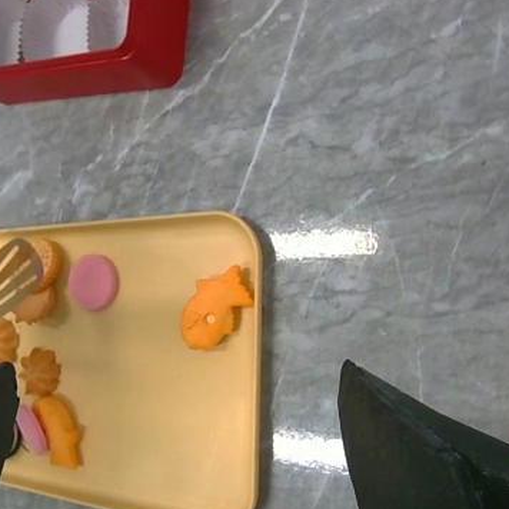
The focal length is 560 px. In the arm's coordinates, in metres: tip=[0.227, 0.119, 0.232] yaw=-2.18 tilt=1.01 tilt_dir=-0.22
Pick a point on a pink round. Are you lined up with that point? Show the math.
Pink round: at (92, 276)
Spot straight below the gripper: (379, 348)
Error right in the picture ~ -0.216 m
Error up in the picture ~ 0.051 m
Picture right, in the arm's axes = (cos(yaw), sin(yaw)) = (cos(-2.18), sin(-2.18)) = (-0.572, -0.820)
Picture up, in the arm's axes = (-sin(yaw), cos(yaw)) = (0.820, -0.572)
Move = error right * picture right + error up * picture up = -0.216 * (-0.572, -0.820) + 0.051 * (0.820, -0.572) = (0.165, 0.148) m
New position = tip + move = (0.227, 0.119) + (0.165, 0.148) = (0.392, 0.267) m
Length of the move = sqrt(0.165**2 + 0.148**2) = 0.222 m
Lined up (within 0.02 m)? 0.222 >= 0.02, so no
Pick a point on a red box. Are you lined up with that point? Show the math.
Red box: at (146, 62)
Spot straight below the gripper: (379, 348)
Error right in the picture ~ -0.142 m
Error up in the picture ~ 0.191 m
Picture right, in the arm's axes = (cos(yaw), sin(yaw)) = (cos(-2.18), sin(-2.18)) = (-0.572, -0.820)
Picture up, in the arm's axes = (-sin(yaw), cos(yaw)) = (0.820, -0.572)
Move = error right * picture right + error up * picture up = -0.142 * (-0.572, -0.820) + 0.191 * (0.820, -0.572) = (0.238, 0.007) m
New position = tip + move = (0.227, 0.119) + (0.238, 0.007) = (0.465, 0.126) m
Length of the move = sqrt(0.238**2 + 0.007**2) = 0.238 m
Lined up (within 0.02 m)? 0.238 >= 0.02, so no
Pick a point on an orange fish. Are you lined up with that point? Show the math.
Orange fish: at (206, 319)
Spot straight below the gripper: (379, 348)
Error right in the picture ~ -0.110 m
Error up in the picture ~ 0.017 m
Picture right, in the arm's axes = (cos(yaw), sin(yaw)) = (cos(-2.18), sin(-2.18)) = (-0.572, -0.820)
Picture up, in the arm's axes = (-sin(yaw), cos(yaw)) = (0.820, -0.572)
Move = error right * picture right + error up * picture up = -0.110 * (-0.572, -0.820) + 0.017 * (0.820, -0.572) = (0.077, 0.080) m
New position = tip + move = (0.227, 0.119) + (0.077, 0.080) = (0.304, 0.199) m
Length of the move = sqrt(0.077**2 + 0.080**2) = 0.111 m
Lined up (within 0.02 m)? 0.111 >= 0.02, so no
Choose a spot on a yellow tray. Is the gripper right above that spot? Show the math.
Yellow tray: at (165, 411)
Spot straight below the gripper: (379, 348)
Error right in the picture ~ -0.152 m
Error up in the picture ~ -0.049 m
Picture right, in the arm's axes = (cos(yaw), sin(yaw)) = (cos(-2.18), sin(-2.18)) = (-0.572, -0.820)
Picture up, in the arm's axes = (-sin(yaw), cos(yaw)) = (0.820, -0.572)
Move = error right * picture right + error up * picture up = -0.152 * (-0.572, -0.820) + (-0.049) * (0.820, -0.572) = (0.047, 0.153) m
New position = tip + move = (0.227, 0.119) + (0.047, 0.153) = (0.274, 0.272) m
Length of the move = sqrt(0.047**2 + 0.153**2) = 0.160 m
Lined up (within 0.02 m)? 0.160 >= 0.02, so no
